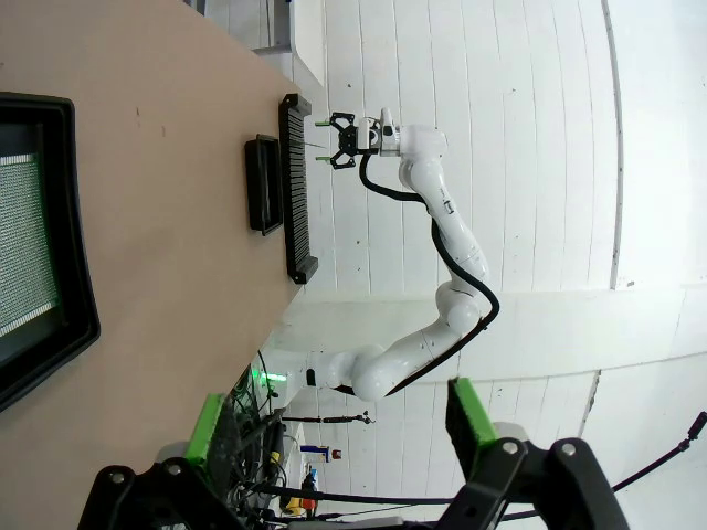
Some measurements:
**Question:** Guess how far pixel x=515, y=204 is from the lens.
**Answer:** 199.8 cm

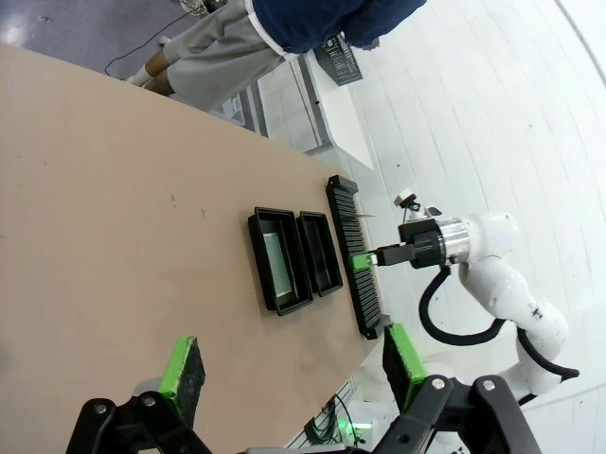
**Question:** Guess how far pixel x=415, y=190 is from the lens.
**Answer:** 199.4 cm

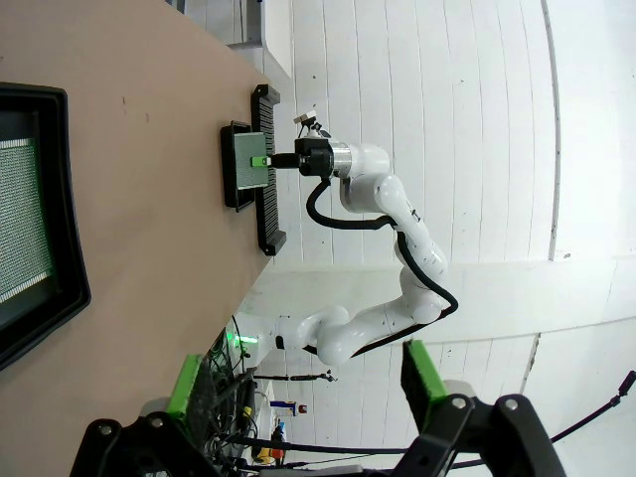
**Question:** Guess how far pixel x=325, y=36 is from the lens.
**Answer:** 190.7 cm

